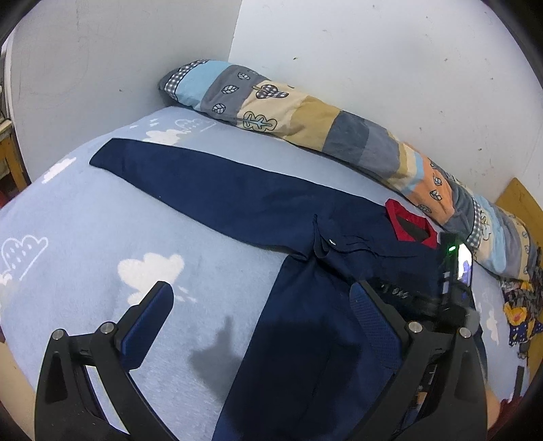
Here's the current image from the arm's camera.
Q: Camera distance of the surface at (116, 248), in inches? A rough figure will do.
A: 10
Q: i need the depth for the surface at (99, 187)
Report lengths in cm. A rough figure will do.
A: 31
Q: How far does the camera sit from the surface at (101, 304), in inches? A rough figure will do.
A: 7
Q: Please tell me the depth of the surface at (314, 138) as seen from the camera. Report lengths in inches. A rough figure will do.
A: 21
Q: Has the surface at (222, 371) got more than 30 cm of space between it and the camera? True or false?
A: False
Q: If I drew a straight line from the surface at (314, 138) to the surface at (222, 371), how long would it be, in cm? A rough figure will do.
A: 57
